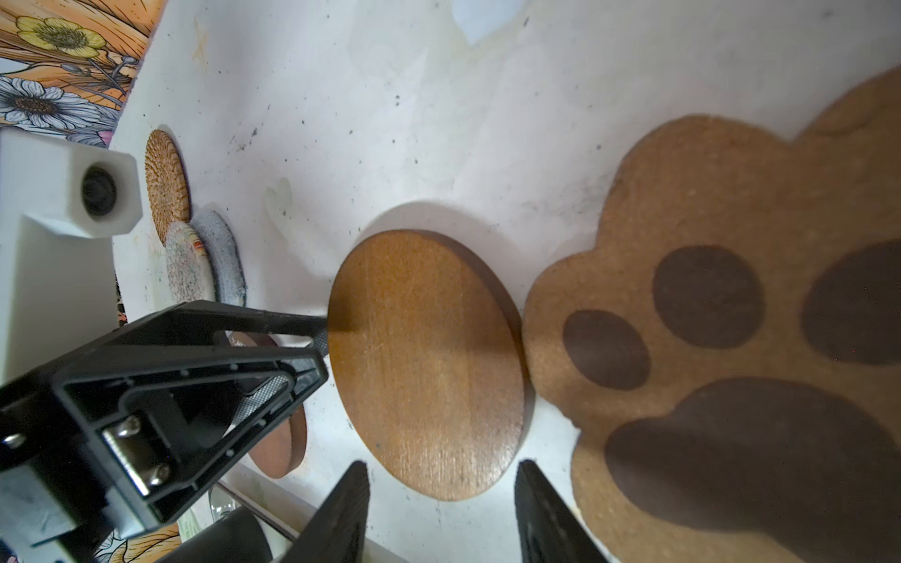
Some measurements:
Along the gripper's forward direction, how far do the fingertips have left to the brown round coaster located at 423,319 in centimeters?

4.5

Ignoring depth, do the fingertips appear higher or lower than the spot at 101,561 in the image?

higher

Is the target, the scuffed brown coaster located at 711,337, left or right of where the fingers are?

right

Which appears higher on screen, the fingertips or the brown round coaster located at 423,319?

the brown round coaster located at 423,319

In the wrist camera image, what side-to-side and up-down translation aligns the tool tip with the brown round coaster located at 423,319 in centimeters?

left by 0.5; up by 2.5

